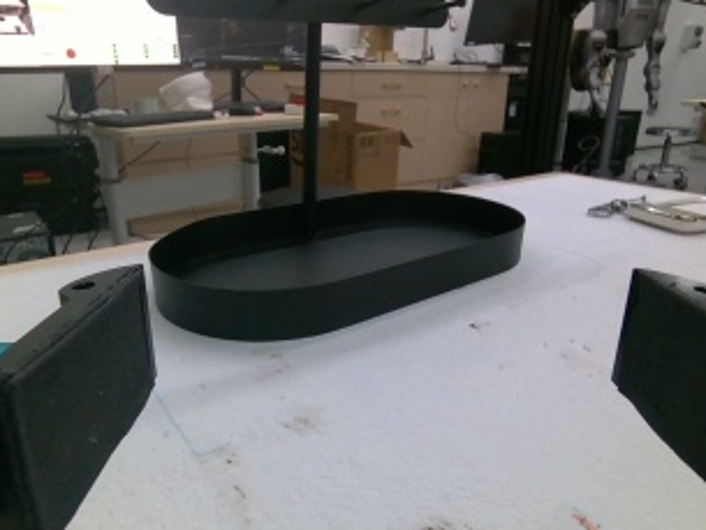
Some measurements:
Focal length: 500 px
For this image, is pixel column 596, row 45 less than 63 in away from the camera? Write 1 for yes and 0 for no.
0
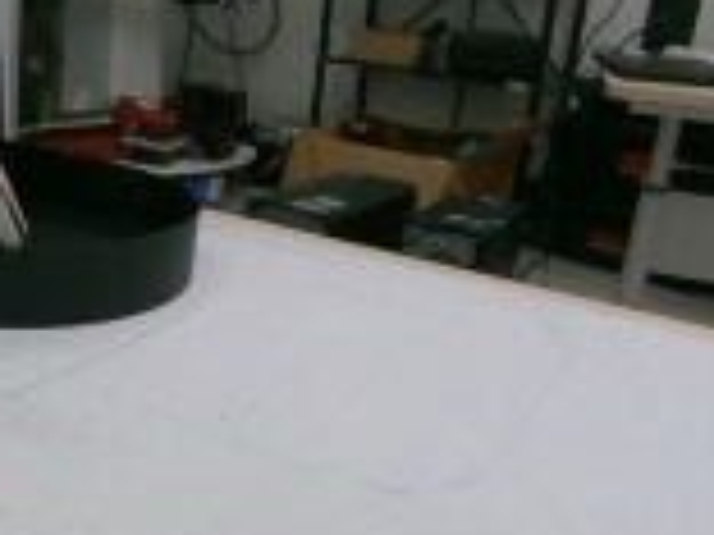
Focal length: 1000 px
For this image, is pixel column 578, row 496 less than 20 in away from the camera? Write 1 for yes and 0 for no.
1
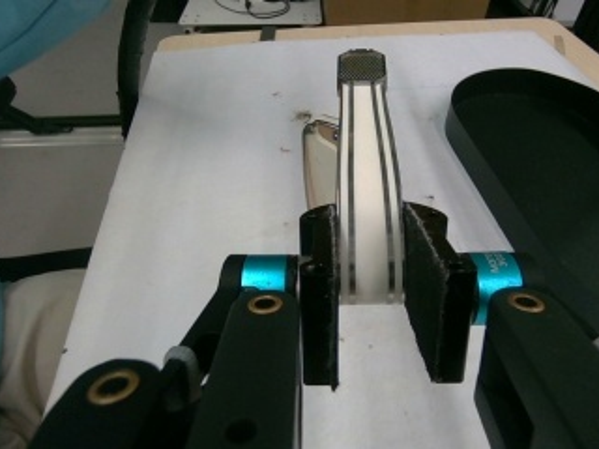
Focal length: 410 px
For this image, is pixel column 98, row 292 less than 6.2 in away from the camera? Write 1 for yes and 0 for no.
0
